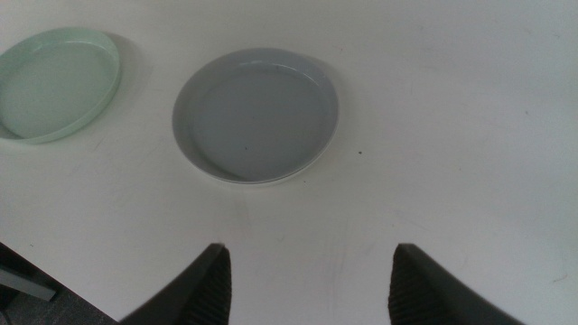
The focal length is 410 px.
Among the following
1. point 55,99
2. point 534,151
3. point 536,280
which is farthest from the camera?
point 55,99

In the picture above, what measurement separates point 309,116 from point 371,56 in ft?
0.396

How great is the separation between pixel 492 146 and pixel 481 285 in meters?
0.146

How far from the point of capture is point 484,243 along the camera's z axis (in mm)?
369

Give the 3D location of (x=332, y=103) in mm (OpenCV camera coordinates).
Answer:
(56, -68, 455)

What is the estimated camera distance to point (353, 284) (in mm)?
362

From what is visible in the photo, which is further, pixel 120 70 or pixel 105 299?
pixel 120 70

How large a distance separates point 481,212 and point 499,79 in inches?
6.72

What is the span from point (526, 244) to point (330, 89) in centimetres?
24.6

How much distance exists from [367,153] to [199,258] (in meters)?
0.347

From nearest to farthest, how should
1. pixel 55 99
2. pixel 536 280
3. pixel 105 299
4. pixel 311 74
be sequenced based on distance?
pixel 536 280 → pixel 105 299 → pixel 311 74 → pixel 55 99

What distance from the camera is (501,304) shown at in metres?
0.341

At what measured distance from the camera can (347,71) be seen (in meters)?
0.493

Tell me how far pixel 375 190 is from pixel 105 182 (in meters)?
0.290

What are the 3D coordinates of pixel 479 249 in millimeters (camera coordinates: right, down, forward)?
(175, 76, 367)

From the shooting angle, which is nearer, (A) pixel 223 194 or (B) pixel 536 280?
(B) pixel 536 280

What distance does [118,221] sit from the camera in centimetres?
42.1

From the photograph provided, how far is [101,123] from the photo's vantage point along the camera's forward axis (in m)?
0.495

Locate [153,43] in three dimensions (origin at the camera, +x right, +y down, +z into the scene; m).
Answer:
(-0.176, -0.165, 0.560)

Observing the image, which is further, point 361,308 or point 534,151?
point 534,151

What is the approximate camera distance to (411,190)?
15.88 inches

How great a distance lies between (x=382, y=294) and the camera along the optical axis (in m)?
0.355

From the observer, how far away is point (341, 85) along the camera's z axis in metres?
0.483
